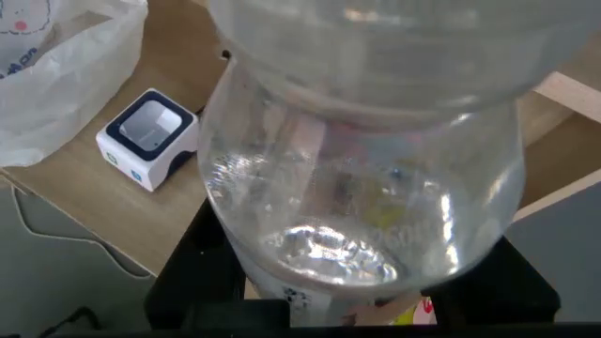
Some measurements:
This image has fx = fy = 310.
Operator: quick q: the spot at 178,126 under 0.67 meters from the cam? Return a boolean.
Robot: True
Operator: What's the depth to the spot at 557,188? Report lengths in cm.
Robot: 43.3 centimeters
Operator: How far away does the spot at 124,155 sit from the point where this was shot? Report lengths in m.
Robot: 0.397 meters
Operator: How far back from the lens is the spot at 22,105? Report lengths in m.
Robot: 0.389 meters
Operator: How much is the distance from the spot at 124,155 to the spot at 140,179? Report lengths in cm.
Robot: 4.0 centimeters
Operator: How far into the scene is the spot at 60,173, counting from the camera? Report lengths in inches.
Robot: 16.8 inches
